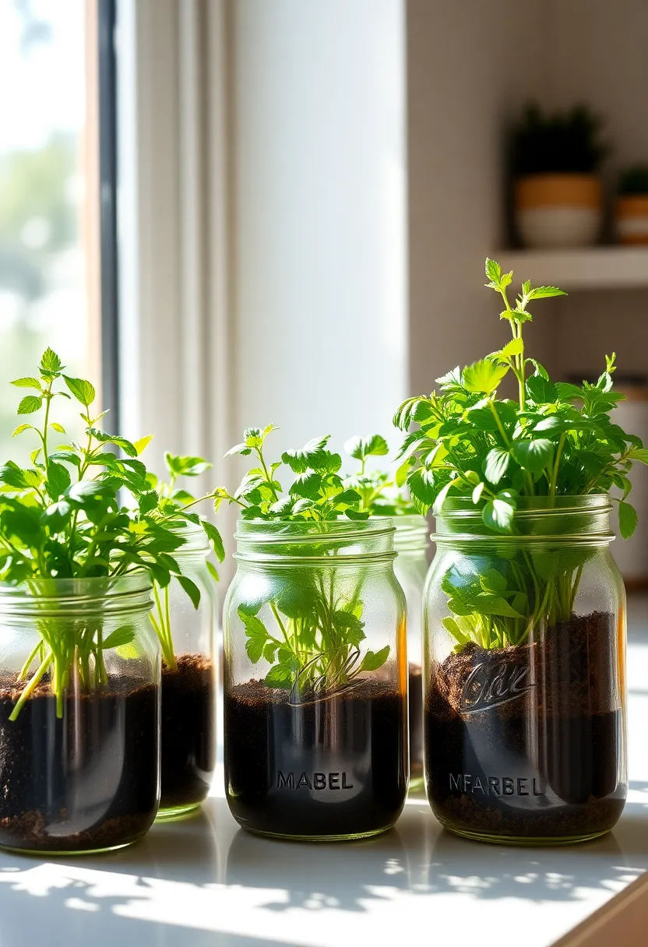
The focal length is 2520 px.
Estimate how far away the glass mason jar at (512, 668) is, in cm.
120.1
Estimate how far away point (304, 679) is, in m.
1.215
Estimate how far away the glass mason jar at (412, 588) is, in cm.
136.2
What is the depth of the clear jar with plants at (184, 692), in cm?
129.1
